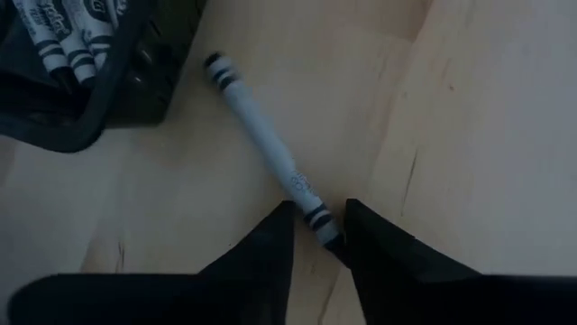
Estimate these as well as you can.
Q1. Determine the left-right offset of the grey-white crayon at (319, 219) from the fingertips.
A1. Just about 0.001 metres left.

Q2. What depth would a depth sensor at the camera report for the grey-white crayon at (319, 219)?
A2. It's roughly 0.098 metres from the lens.

